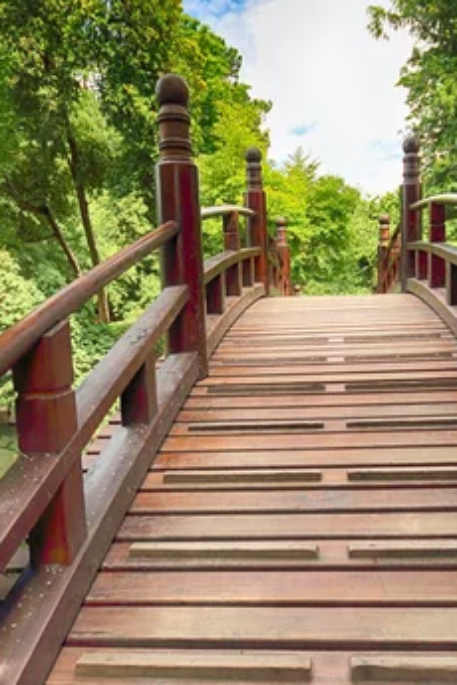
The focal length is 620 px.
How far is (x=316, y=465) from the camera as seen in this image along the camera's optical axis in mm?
2360

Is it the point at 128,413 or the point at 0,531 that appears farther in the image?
the point at 128,413

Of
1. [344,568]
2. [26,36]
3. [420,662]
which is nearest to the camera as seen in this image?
[420,662]

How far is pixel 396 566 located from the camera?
1.79m

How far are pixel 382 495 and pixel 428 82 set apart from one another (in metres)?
10.9

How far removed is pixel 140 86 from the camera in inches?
504

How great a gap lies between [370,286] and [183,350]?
21468mm

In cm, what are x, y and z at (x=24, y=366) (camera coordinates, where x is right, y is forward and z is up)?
(-53, 171, -6)

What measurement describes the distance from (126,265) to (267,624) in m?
1.31

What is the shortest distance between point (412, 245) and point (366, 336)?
166cm

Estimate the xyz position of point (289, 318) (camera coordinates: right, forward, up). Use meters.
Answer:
(0.46, 4.64, 0.18)

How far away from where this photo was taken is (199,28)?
978 inches

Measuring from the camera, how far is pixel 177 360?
3089 millimetres

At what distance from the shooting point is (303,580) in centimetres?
178

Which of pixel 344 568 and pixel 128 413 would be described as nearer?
pixel 344 568

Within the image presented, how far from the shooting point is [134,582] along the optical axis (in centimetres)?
187

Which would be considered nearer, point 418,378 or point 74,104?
point 418,378

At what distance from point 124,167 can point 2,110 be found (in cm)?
1211

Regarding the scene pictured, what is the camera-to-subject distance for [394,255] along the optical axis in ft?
28.9

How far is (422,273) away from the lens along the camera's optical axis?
17.9 ft

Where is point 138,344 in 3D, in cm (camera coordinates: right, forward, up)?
(-33, 237, -1)

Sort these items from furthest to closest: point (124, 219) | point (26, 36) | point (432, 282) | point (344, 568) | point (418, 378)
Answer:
point (124, 219), point (26, 36), point (432, 282), point (418, 378), point (344, 568)

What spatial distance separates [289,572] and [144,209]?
535 inches
